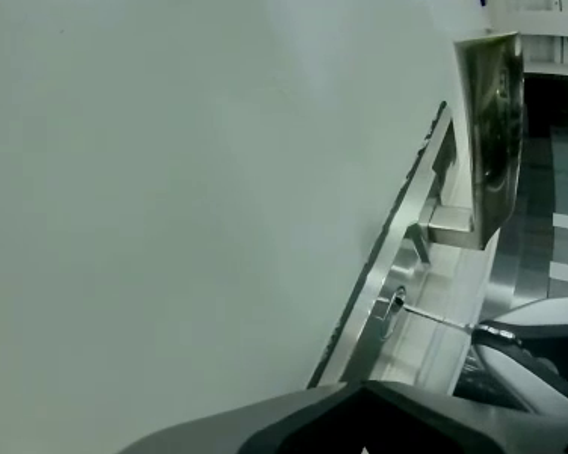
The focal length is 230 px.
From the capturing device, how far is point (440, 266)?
169 millimetres

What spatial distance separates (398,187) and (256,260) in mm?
111

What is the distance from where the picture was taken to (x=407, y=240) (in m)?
0.130

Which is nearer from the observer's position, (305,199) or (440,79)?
(305,199)

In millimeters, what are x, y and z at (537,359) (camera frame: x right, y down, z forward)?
(117, 61, 51)

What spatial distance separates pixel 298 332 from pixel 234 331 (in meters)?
0.033

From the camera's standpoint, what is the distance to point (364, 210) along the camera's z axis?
12.0 centimetres

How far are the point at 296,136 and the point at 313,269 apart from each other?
55 mm

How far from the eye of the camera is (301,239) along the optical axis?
0.310 feet

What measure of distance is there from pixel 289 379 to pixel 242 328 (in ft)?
0.139

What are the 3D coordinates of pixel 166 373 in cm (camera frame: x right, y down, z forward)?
(-4.0, 4.3, 6.4)

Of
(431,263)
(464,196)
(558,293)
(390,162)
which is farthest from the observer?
(558,293)

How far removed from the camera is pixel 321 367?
107 mm

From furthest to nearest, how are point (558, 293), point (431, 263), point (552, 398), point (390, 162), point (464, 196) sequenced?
point (558, 293) → point (464, 196) → point (431, 263) → point (390, 162) → point (552, 398)

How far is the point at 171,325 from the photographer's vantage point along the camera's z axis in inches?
2.58

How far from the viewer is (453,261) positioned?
16.8cm

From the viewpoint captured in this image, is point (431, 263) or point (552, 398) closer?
point (552, 398)

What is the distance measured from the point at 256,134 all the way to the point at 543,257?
735mm

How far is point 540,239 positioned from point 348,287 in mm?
706

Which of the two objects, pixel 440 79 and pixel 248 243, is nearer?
pixel 248 243

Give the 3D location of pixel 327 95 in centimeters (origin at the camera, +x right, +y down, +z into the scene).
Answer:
(1.5, -5.7, 9.4)

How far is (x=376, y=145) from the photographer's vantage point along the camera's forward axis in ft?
0.394

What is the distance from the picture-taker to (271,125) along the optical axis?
0.265 ft
